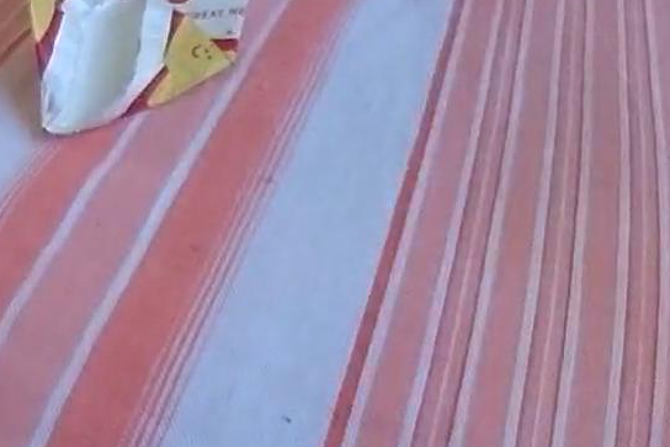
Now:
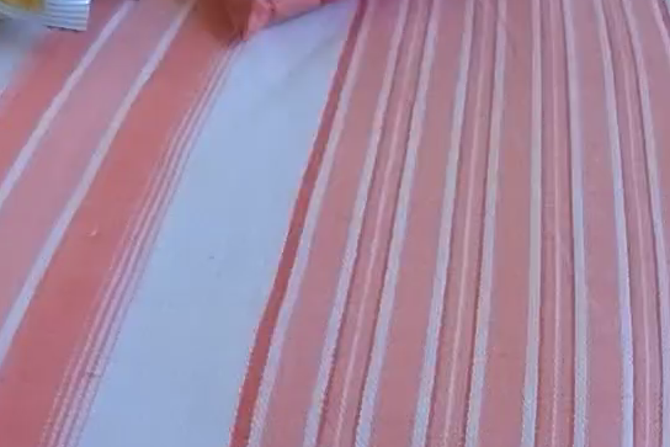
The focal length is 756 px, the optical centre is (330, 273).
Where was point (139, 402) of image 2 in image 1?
[314, 196]
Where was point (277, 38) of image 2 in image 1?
out of view
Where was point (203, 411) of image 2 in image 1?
[368, 204]
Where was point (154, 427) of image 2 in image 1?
[327, 214]
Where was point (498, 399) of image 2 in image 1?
[601, 209]
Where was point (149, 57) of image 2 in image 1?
out of view
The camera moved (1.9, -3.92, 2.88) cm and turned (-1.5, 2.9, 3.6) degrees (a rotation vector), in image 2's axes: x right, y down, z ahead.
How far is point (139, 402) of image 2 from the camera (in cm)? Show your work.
Same point in image 1: (314, 196)
Lens distortion: small
Without the rotation = (314, 196) rotated by (1.5, -2.9, -3.6) degrees = (270, 178)
Disparity in y = 178 − 402 = -224 px
Pixels from centre = 178 − 273 = -95 px
Depth = (focal length × move down − pixels from centre × move ahead) ÷ disparity = (756 × (-3.92) − (-95) × 2.88) ÷ (-224) = (-2963.52 − (-273.6)) ÷ (-224) = -2689.92 ÷ (-224) = 12.0 cm
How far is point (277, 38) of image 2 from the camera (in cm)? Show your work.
Same point in image 1: out of view, so can't triangulate
Estimated depth ≈ 17.1 cm
